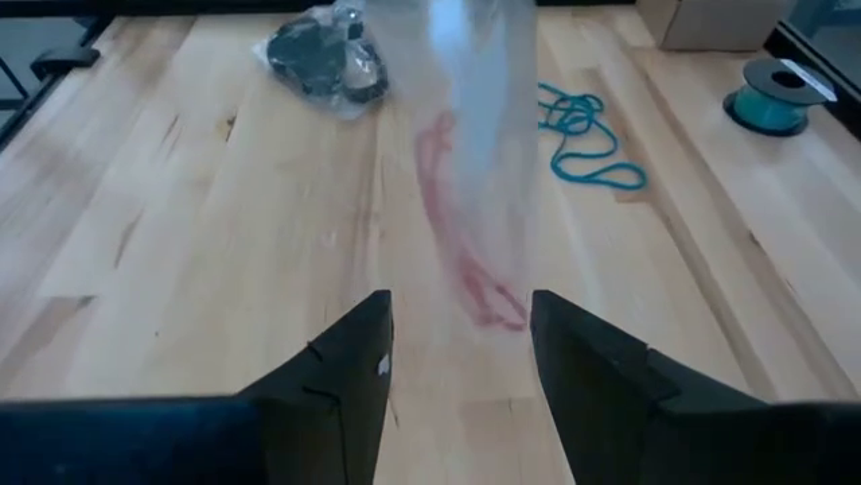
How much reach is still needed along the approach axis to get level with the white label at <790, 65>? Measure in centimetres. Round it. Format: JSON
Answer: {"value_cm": 31}
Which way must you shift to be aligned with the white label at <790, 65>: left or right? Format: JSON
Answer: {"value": "right"}
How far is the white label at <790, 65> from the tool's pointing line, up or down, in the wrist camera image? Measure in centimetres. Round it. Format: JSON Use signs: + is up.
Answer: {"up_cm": 7}
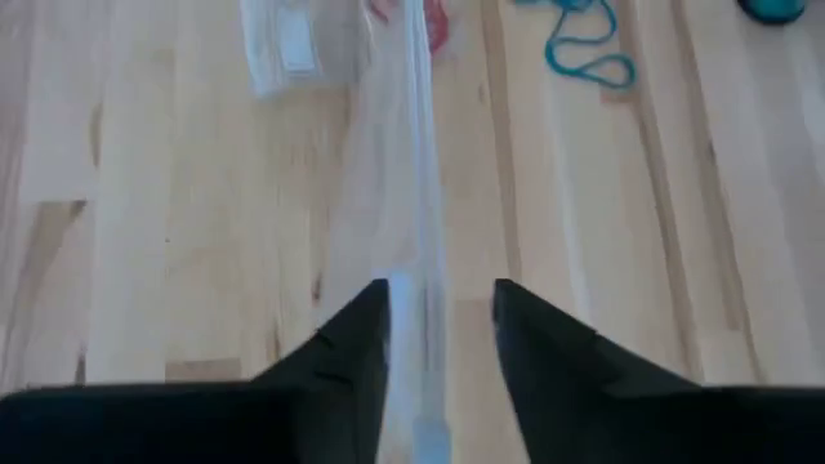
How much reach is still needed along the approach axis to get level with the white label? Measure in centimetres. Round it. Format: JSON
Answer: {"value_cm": 23}
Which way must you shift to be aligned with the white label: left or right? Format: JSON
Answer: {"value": "left"}
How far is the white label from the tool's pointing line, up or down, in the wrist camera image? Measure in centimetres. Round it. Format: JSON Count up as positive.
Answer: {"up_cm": 9}
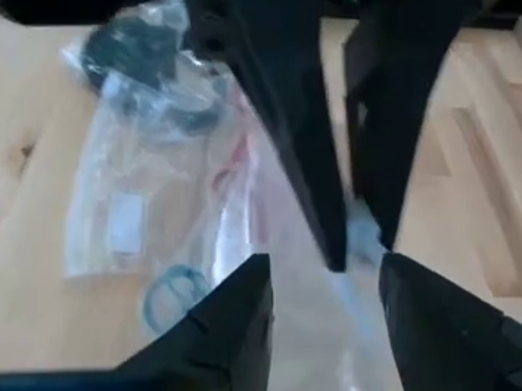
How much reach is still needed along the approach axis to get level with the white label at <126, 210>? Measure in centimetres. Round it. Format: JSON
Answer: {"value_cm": 19}
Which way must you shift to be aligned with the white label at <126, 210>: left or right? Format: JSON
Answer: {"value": "left"}
